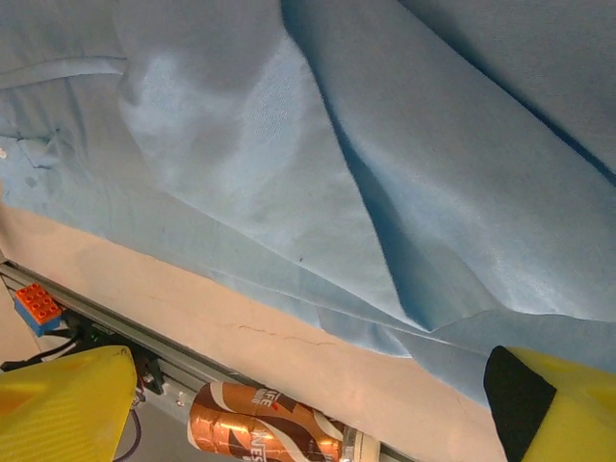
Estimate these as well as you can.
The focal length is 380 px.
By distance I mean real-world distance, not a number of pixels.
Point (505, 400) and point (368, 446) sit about 9.8 inches from each other.
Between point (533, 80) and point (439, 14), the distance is 1.6 inches.
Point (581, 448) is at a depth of 2.5 inches.
